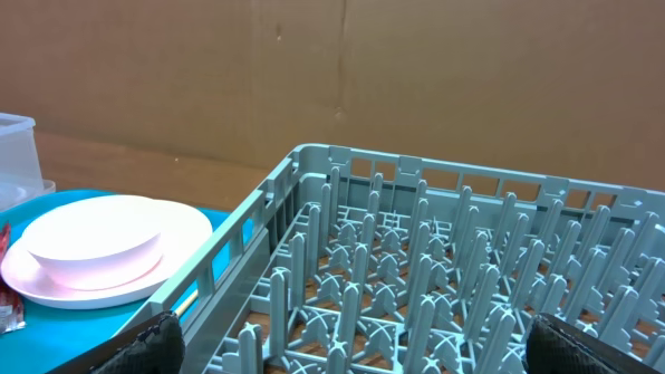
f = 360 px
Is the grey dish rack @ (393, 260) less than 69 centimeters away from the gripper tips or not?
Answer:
Yes
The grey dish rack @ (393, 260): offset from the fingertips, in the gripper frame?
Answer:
Measured from the fingertips in the gripper frame, the grey dish rack @ (393, 260) lies 0.040 meters right, 0.146 meters down and 0.249 meters forward.
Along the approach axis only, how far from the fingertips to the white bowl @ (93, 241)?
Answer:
Along the gripper's pointing direction, the white bowl @ (93, 241) lies ahead of the fingertips by 0.205 meters.
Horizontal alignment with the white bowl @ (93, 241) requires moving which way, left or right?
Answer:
For alignment with the white bowl @ (93, 241), the direction of travel is left.
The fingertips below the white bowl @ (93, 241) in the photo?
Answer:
Yes.
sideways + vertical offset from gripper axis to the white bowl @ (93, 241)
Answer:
To center the white bowl @ (93, 241) on the tool axis, the gripper moves 0.237 meters left and 0.098 meters down.
